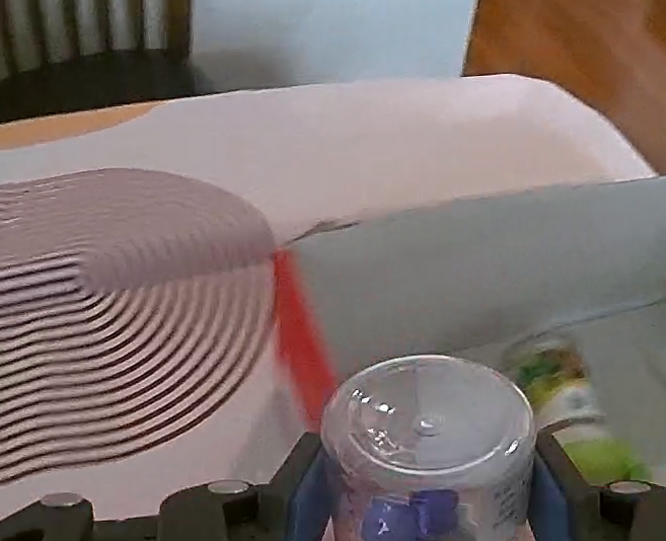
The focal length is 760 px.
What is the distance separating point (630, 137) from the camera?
1826 millimetres

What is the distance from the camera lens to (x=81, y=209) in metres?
0.47

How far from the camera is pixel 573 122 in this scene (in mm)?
571

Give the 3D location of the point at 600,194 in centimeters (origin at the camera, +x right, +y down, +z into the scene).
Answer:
(13.3, -3.9, 36.2)

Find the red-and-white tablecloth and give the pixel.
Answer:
(62, 254)

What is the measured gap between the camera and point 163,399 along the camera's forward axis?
0.39 metres

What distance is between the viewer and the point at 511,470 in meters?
0.12

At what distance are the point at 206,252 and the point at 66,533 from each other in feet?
1.17

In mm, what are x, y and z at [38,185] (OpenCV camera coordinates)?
(-200, -56, 485)

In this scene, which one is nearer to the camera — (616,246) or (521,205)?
(521,205)

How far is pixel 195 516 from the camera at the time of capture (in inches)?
3.74

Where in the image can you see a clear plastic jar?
(425, 487)

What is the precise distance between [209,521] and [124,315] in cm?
33.7

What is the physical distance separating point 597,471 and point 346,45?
1.13 meters

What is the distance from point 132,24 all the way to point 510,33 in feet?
4.33

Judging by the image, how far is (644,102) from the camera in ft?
6.40

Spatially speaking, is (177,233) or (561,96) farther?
(561,96)

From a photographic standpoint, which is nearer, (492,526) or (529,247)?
(492,526)

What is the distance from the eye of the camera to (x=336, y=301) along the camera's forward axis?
35.5cm
